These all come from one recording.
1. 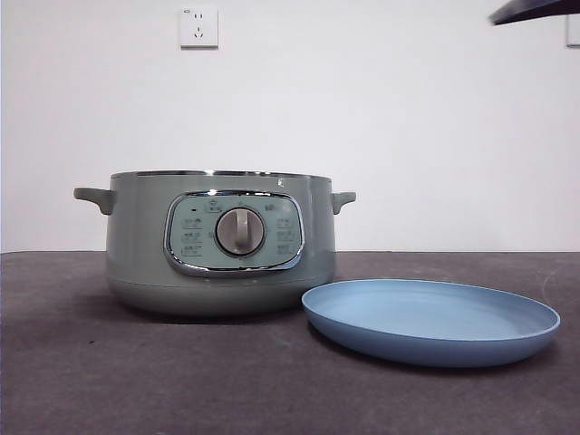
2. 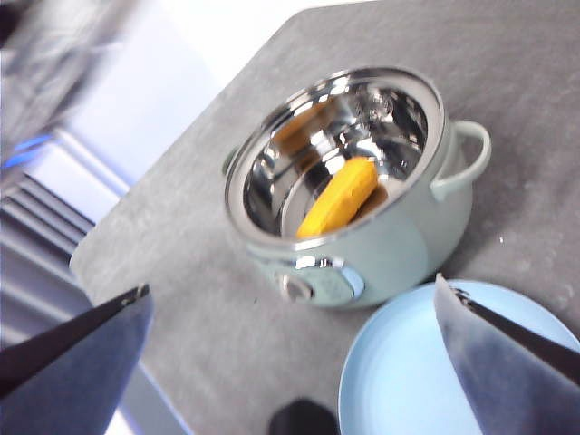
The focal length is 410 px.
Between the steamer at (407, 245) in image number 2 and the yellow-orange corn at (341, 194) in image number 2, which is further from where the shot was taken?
The yellow-orange corn.

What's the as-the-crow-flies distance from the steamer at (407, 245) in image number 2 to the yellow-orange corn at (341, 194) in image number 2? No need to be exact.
10 cm.

